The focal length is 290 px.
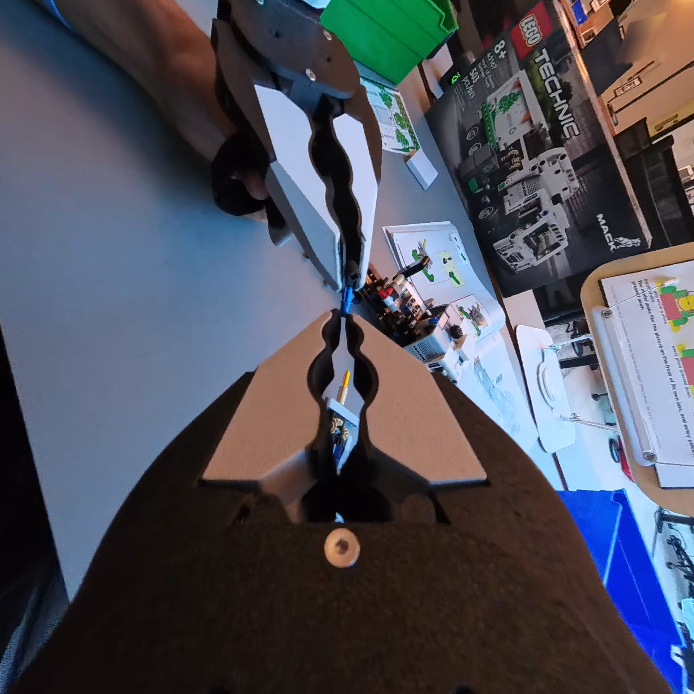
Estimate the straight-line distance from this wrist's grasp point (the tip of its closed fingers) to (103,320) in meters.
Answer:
0.150

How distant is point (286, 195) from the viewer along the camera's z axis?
0.137 metres

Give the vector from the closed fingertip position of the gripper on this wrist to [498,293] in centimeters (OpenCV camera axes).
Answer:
(27.5, -8.1, 37.3)

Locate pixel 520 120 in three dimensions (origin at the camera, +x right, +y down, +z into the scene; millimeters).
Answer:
(253, -330, 423)

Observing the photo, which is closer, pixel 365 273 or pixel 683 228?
pixel 365 273

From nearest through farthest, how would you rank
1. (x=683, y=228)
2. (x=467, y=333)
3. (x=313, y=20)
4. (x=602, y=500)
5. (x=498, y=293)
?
(x=313, y=20), (x=467, y=333), (x=602, y=500), (x=498, y=293), (x=683, y=228)

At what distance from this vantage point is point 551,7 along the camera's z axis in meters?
0.365

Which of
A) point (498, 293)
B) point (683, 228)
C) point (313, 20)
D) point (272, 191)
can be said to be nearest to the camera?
point (272, 191)

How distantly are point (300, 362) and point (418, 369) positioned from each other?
40mm

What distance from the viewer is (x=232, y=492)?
6.2 centimetres

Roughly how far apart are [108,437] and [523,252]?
22.57 inches

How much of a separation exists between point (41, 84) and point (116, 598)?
0.297m

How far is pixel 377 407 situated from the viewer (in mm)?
83

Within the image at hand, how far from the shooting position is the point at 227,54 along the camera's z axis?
134 millimetres

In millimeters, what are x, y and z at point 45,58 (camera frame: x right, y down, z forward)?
(-197, -189, 191)

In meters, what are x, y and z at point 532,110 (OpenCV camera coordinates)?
(0.263, -0.334, 0.411)

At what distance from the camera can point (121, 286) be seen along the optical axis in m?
0.188

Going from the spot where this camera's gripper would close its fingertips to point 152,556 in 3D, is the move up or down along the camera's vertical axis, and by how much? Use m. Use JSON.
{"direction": "down", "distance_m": 0.052}

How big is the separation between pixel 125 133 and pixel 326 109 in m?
0.156

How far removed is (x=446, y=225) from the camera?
463 millimetres

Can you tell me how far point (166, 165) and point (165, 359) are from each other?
15.1 cm

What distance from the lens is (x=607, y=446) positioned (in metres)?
2.942

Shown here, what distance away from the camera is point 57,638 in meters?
0.043

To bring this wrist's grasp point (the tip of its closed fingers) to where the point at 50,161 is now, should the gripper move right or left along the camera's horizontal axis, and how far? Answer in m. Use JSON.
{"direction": "left", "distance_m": 0.183}

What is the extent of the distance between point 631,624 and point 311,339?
62.5 cm

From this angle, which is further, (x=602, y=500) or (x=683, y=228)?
(x=683, y=228)

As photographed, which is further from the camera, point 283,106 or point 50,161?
point 50,161
